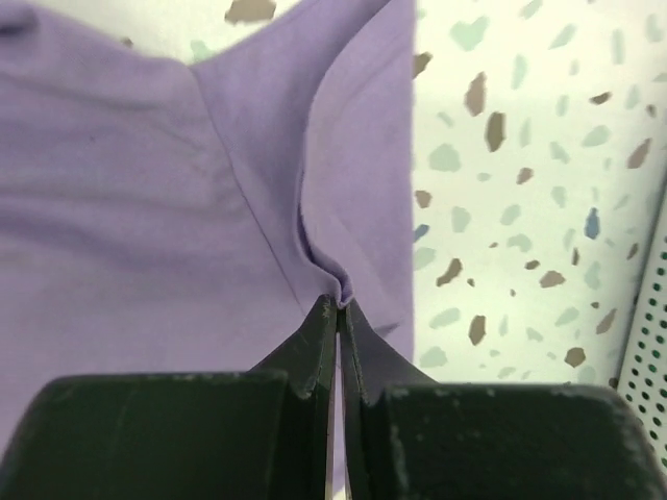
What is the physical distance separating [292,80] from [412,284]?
0.397 ft

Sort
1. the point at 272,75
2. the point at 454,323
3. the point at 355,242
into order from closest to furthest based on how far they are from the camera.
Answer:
the point at 272,75 → the point at 355,242 → the point at 454,323

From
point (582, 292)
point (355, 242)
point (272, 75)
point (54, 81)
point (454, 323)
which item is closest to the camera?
point (54, 81)

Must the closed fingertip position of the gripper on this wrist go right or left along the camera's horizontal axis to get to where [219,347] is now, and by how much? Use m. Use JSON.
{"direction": "left", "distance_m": 0.058}

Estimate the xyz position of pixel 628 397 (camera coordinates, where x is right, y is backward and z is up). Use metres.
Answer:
(0.213, -0.301, -0.105)

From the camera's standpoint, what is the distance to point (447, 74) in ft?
0.663

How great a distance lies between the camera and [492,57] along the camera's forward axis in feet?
0.680

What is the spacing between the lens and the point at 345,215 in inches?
7.90

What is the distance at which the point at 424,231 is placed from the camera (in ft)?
0.733

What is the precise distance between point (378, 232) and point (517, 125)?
0.326 feet

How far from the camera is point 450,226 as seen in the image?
228 millimetres

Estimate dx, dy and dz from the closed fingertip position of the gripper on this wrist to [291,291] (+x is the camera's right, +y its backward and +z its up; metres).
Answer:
(-0.023, -0.052, 0.001)

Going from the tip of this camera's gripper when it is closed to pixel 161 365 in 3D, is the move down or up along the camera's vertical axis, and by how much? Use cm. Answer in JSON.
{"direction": "down", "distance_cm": 3.3}

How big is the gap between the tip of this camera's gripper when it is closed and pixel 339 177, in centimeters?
7.2

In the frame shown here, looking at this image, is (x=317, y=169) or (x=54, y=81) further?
(x=317, y=169)

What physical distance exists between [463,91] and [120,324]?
0.198 metres

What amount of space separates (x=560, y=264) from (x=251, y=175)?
0.670 feet

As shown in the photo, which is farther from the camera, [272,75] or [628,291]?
[628,291]

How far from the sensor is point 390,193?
206 mm

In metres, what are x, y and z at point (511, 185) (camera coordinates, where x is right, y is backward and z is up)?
(0.097, -0.234, 0.040)

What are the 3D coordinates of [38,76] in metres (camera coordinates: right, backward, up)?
(-0.108, -0.144, 0.064)

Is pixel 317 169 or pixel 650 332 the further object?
pixel 650 332

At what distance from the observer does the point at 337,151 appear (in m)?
0.192

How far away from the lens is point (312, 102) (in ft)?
0.583

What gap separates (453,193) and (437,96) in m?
0.051

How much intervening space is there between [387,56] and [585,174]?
5.91 inches

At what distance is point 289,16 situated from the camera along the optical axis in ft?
0.559
